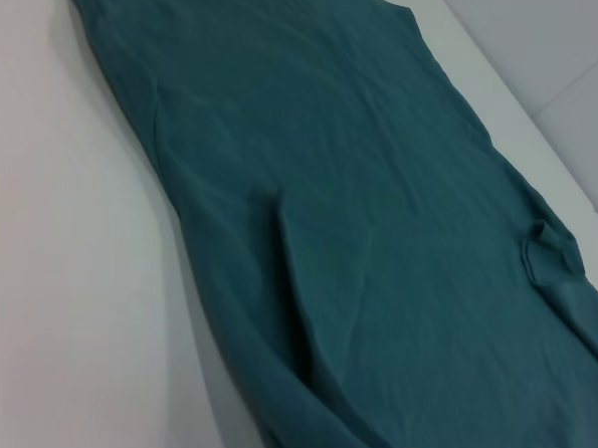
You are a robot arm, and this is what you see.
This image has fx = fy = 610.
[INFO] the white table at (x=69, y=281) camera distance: 0.215 m
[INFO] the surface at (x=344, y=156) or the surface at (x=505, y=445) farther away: The surface at (x=344, y=156)
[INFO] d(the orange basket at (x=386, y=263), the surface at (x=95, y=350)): Not in view
